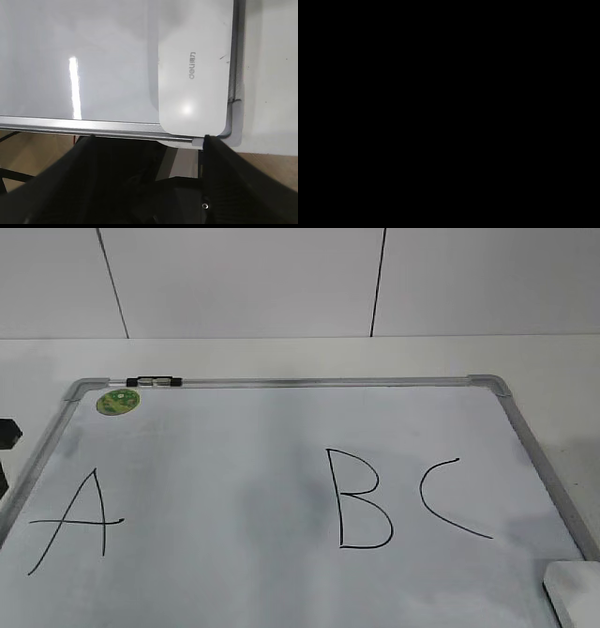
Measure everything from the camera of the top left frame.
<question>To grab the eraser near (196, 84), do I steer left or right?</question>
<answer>right</answer>
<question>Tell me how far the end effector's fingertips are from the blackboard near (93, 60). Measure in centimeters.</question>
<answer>16.3 cm</answer>
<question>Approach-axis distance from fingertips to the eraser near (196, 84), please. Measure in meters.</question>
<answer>0.086 m</answer>
